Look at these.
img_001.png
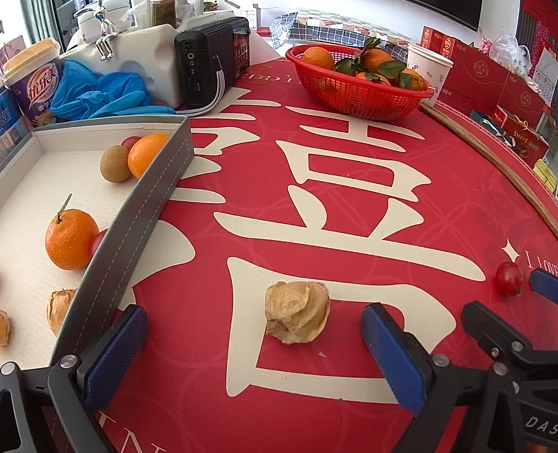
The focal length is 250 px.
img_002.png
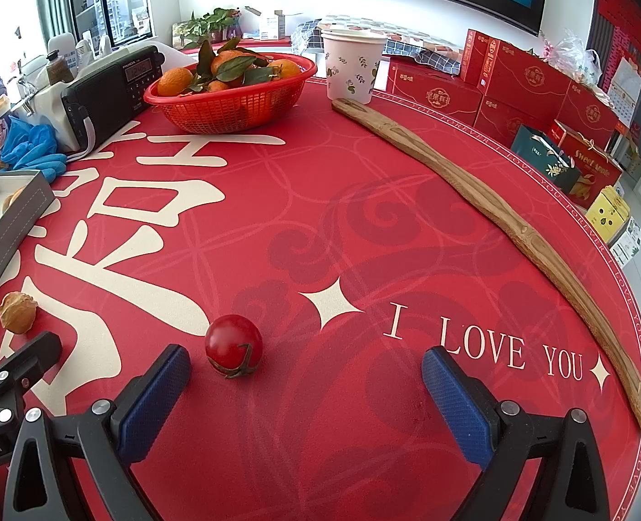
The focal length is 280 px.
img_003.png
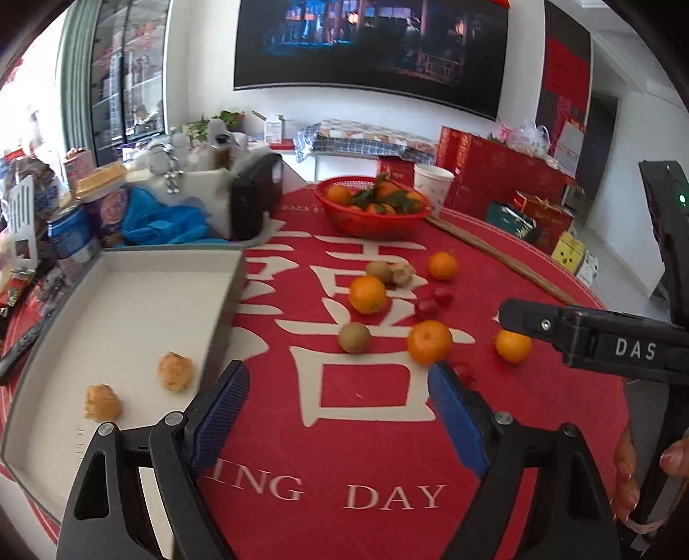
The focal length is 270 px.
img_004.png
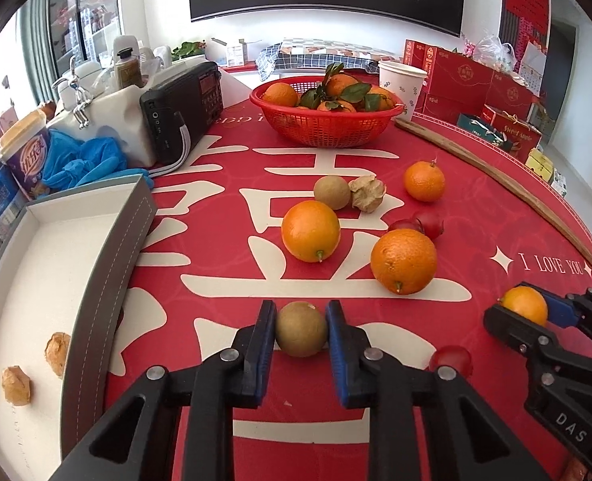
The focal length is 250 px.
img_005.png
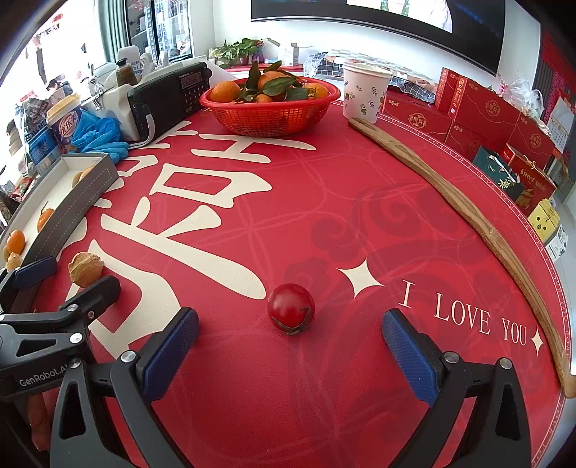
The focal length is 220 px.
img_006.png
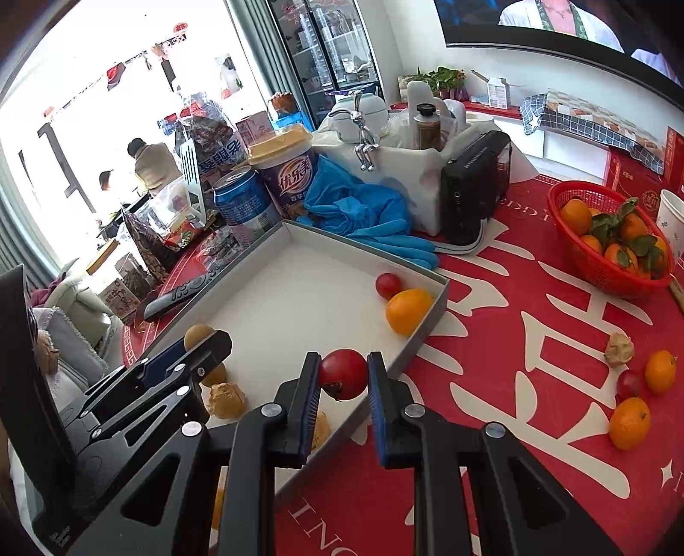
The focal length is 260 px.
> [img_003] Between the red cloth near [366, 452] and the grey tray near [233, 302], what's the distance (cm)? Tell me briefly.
Around 16.1 centimetres, point to point.
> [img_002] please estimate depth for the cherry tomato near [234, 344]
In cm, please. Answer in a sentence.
It's roughly 9.7 centimetres from the lens.
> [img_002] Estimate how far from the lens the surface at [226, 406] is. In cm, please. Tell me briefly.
Roughly 9.9 centimetres.
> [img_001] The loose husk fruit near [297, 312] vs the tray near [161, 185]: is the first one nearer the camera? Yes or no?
Yes
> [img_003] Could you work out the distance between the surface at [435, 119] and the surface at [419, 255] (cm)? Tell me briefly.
About 179.8 centimetres.
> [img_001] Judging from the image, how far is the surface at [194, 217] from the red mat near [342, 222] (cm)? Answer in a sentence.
It's about 9.1 centimetres.
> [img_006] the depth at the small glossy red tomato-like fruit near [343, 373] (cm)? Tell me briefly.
10.5 centimetres.
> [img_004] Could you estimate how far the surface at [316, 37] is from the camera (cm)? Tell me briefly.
127.9 centimetres or so.
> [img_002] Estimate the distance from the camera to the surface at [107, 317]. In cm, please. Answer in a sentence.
That's 11.7 centimetres.
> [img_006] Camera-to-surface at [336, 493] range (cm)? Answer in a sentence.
That's 13.7 centimetres.
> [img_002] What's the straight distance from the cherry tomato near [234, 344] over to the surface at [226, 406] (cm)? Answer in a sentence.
They're about 3.0 centimetres apart.
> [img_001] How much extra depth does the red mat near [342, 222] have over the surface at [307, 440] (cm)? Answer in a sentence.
Depth difference is 7.4 centimetres.
